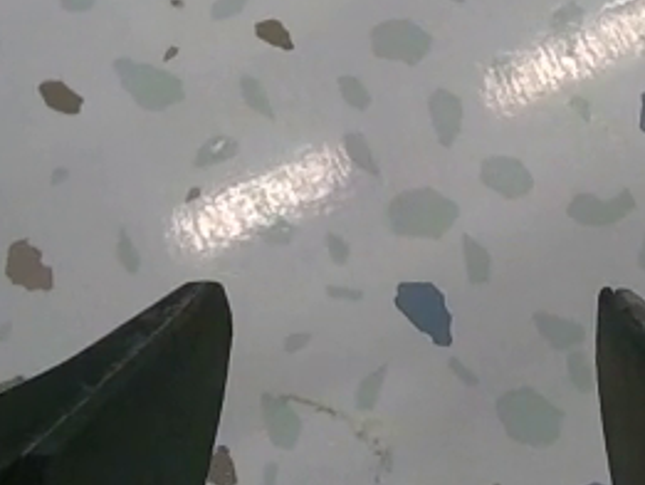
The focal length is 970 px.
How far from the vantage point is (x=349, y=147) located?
28.2cm

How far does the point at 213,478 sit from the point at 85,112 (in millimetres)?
112

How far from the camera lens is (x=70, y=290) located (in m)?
0.29

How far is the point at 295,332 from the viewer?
0.938 feet

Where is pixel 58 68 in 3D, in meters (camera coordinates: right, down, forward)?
(-0.077, -0.052, 0.294)

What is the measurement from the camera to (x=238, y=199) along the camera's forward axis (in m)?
0.29

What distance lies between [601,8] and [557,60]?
0.067 feet

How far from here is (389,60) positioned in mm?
279

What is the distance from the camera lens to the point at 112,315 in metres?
0.29

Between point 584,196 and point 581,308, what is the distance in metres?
0.03

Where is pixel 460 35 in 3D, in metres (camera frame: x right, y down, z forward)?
(0.041, -0.060, 0.276)

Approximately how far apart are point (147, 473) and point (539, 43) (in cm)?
19.7

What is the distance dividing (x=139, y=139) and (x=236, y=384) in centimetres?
7.6

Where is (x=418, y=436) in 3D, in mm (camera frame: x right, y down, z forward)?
(28, 55, 282)

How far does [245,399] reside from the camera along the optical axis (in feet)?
0.95

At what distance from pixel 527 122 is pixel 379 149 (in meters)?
0.04

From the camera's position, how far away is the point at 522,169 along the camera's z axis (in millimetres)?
275

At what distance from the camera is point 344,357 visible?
0.932ft
